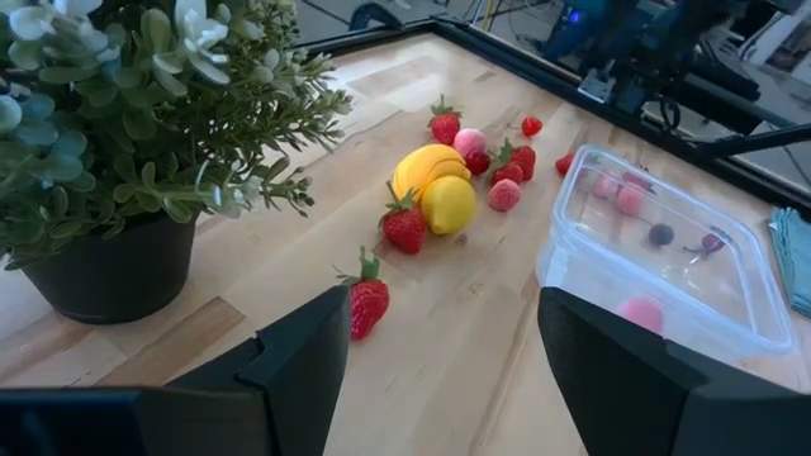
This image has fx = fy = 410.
What is the 3D position of the yellow lemon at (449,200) relative to the camera, given as x, y, z in cm with axes x right, y down, z forward?

3.0, -2.3, 30.8

